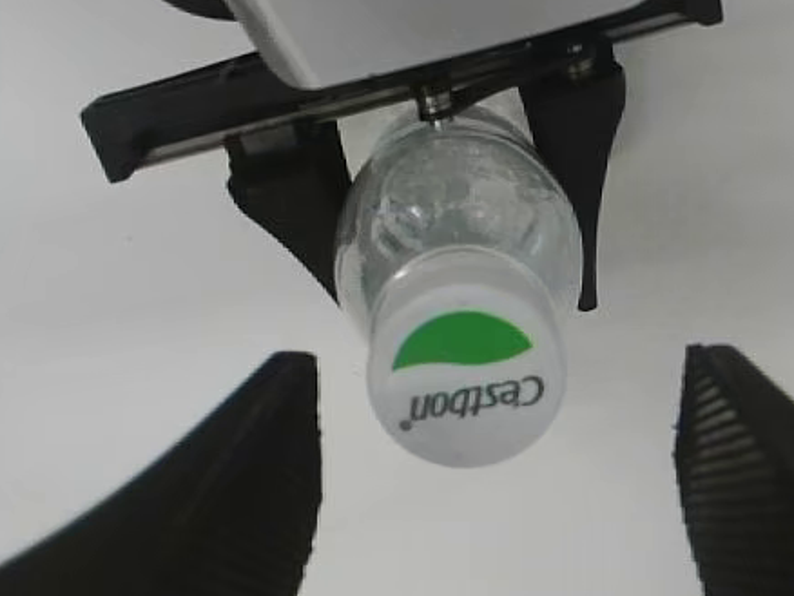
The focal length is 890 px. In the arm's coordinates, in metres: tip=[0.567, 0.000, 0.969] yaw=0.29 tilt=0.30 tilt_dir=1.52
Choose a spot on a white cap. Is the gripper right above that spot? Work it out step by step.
White cap: pixel (466, 361)
Spot straight below the gripper: (491, 374)
Error right in the image ≈ -0.005 m
Error up in the image ≈ 0.002 m
Image right, in the arm's axes = (cos(yaw), sin(yaw)) = (cos(0.29), sin(0.29)) = (0.958, 0.286)
Image up, in the arm's axes = (-sin(yaw), cos(yaw)) = (-0.286, 0.958)
Move = error right * image right + error up * image up = -0.005 * (0.958, 0.286) + 0.002 * (-0.286, 0.958) = (-0.005, 0.000) m
New position = tip + move = (0.567, 0.000) + (-0.005, 0.000) = (0.562, 0.000) m
Distance to move = sqrt((-0.005)^2 + 0.000^2) = 0.005 m
Lined up (within 0.02 m)? 0.005 < 0.02, so yes
